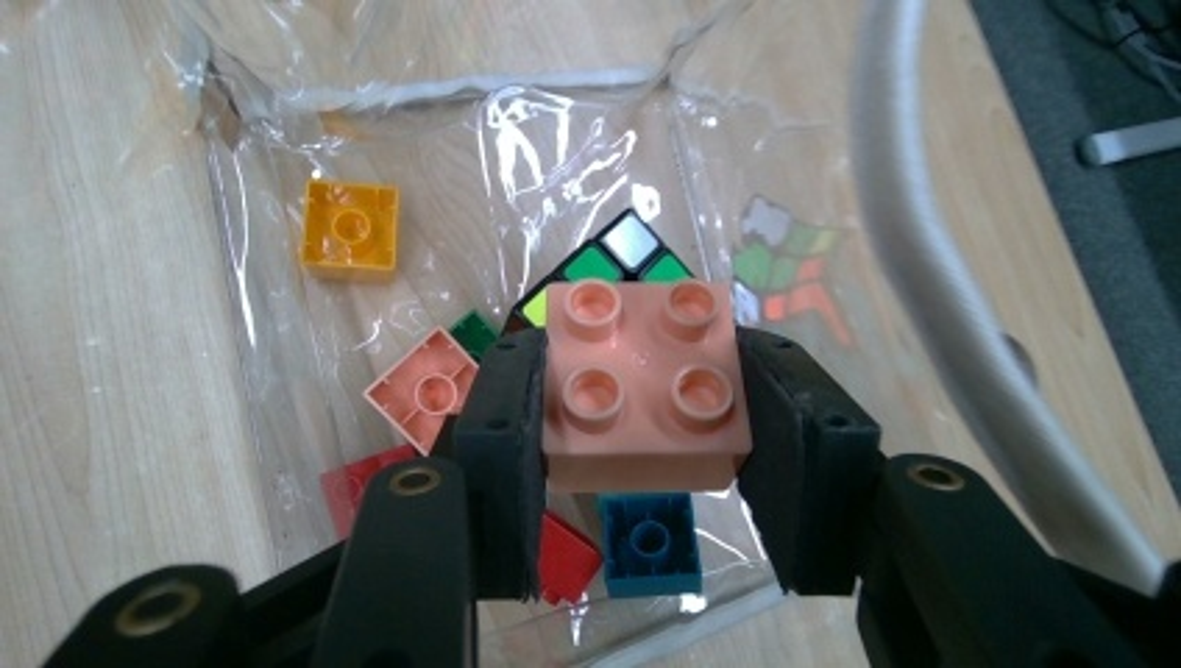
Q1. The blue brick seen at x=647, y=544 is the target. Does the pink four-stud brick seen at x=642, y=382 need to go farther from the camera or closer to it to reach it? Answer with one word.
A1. Farther.

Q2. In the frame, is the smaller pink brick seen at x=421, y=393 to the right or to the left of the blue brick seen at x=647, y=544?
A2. Left.

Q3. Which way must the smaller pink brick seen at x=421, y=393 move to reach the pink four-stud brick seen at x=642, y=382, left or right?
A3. Right.

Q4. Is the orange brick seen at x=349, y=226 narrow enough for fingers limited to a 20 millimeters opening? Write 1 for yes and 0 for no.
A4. 0

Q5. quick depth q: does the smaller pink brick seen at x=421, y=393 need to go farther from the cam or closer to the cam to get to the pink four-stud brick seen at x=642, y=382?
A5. Closer.

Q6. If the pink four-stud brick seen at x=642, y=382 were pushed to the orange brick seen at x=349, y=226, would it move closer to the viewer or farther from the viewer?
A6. Farther.

